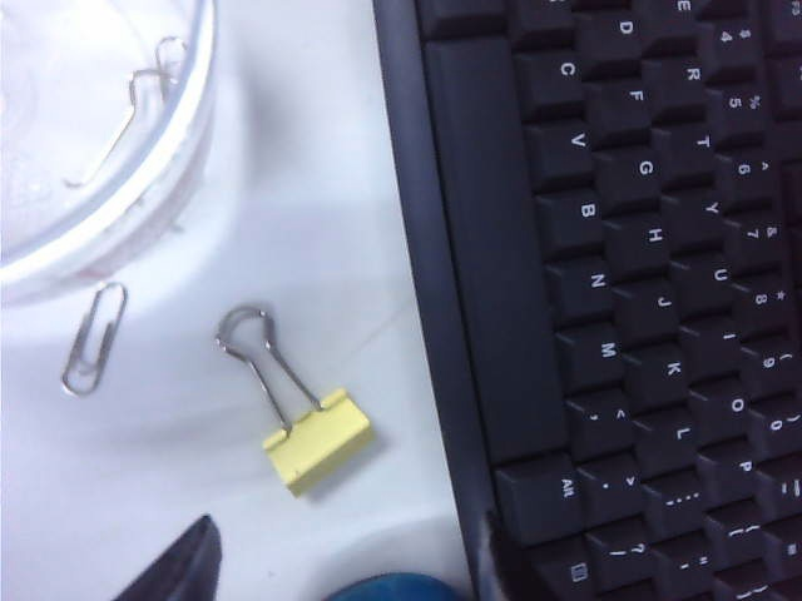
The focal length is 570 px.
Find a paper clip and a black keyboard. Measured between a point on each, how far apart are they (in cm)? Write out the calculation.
Paper clip: at (79, 368), depth: about 13.8 cm
Black keyboard: at (599, 150), depth: about 15.8 cm
Offset in the image plane: about 14.4 cm
Depth offset = 15.8 - 13.8 = 2.0 cm
Total distance = sqrt(offset in the image plane^2 + depth offset^2) = sqrt(14.4^2 + 2.0^2) = 14.5 cm
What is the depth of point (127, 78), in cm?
14.1
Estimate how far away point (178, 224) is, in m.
0.145
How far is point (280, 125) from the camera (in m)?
0.153
